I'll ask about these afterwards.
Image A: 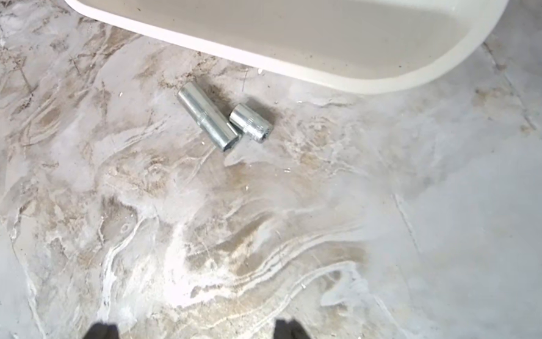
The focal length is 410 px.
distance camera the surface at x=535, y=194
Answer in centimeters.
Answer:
22.8
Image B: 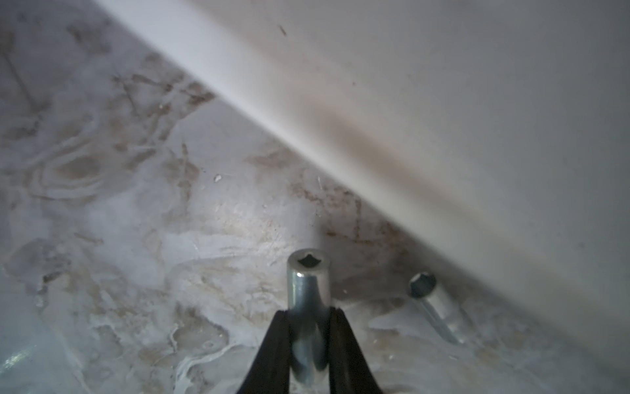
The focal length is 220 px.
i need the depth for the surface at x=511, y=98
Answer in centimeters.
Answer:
7.3
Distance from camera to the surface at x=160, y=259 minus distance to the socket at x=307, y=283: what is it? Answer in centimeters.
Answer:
4.3
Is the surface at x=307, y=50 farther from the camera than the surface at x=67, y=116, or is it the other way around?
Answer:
surface at x=67, y=116
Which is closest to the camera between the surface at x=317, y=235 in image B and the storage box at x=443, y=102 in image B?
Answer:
storage box at x=443, y=102 in image B
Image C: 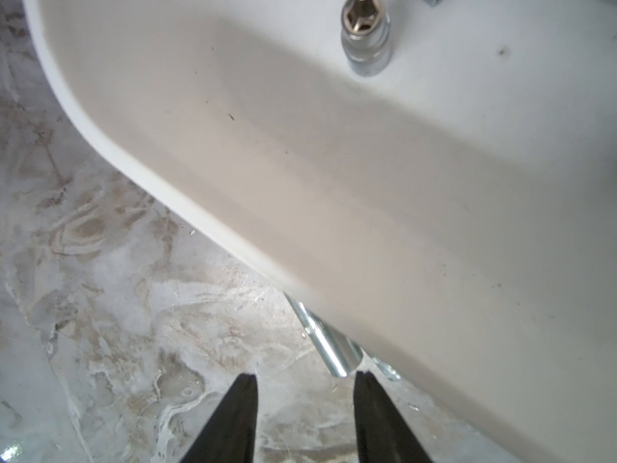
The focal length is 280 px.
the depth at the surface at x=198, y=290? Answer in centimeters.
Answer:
15.6
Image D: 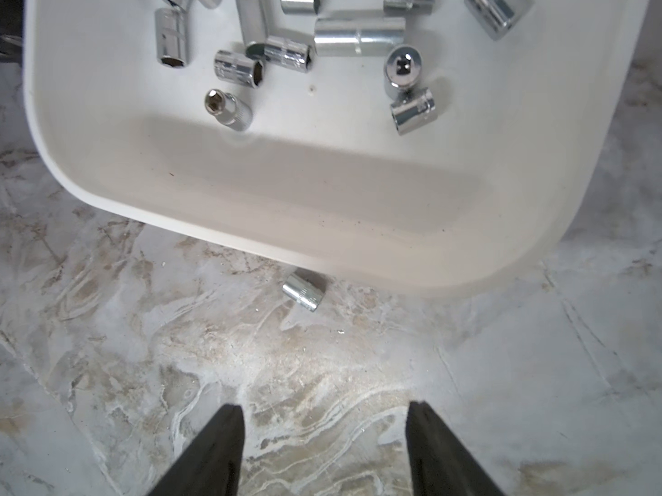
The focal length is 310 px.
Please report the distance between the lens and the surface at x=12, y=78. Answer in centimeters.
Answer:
22.6
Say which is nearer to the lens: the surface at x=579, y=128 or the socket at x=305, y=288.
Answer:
surface at x=579, y=128
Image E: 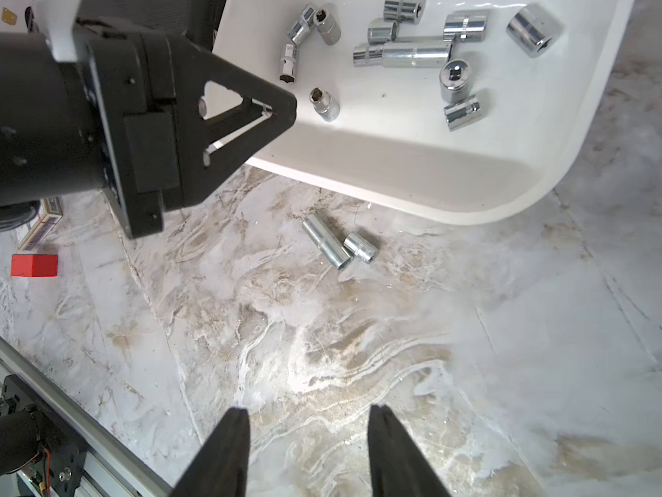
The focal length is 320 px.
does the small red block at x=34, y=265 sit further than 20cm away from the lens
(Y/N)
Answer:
Y
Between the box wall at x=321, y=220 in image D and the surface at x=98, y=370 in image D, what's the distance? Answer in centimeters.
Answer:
21.7
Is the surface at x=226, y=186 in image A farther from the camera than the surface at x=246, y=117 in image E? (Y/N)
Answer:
Y
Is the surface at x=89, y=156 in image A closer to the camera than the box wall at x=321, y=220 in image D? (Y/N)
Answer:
N
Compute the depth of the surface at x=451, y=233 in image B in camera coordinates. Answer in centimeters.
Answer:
8.9
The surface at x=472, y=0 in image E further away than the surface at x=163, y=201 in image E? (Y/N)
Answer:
Y
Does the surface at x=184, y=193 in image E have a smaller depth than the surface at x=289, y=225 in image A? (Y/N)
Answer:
Y
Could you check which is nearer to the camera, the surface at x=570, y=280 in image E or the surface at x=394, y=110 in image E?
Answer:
surface at x=570, y=280 in image E
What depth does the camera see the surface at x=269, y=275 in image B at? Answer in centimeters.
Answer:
10.8
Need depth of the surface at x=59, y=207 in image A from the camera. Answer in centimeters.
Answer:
31.0
